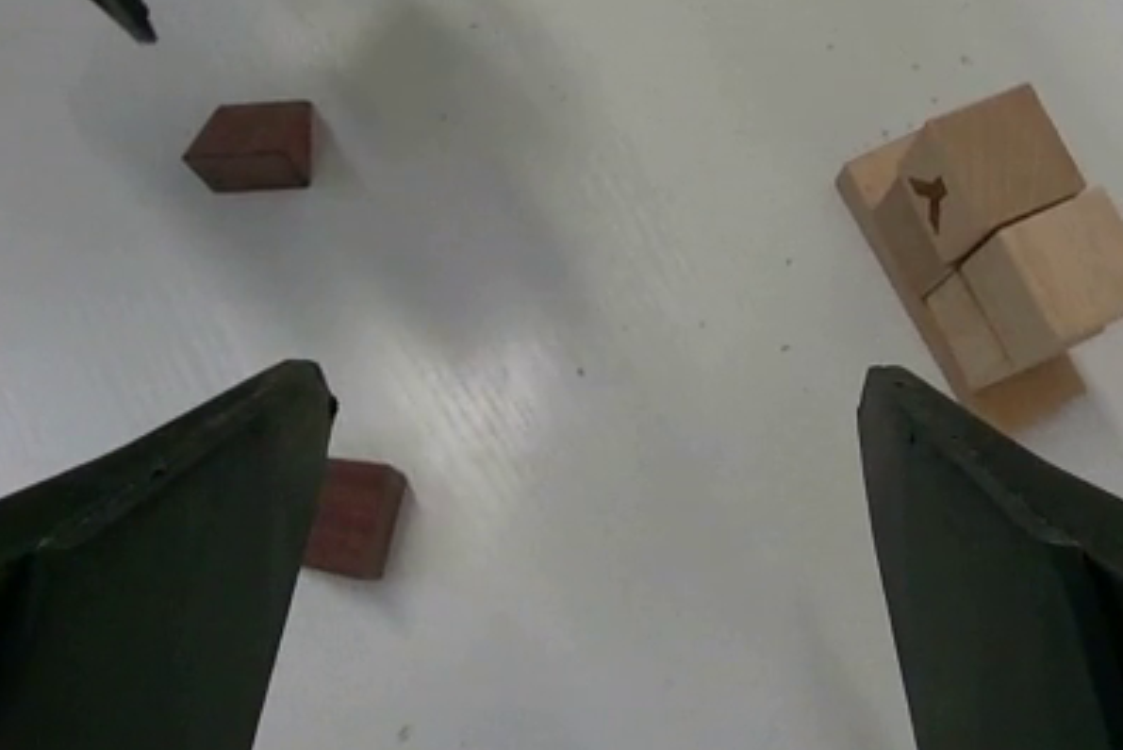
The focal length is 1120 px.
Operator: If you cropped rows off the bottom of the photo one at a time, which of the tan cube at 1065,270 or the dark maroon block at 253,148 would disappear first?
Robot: The tan cube
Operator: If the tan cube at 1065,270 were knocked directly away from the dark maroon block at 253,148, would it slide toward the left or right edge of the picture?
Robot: Right
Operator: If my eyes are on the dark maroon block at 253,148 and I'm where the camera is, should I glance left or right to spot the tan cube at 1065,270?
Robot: Right
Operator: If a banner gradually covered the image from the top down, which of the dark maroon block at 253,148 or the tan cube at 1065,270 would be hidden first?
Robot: The dark maroon block
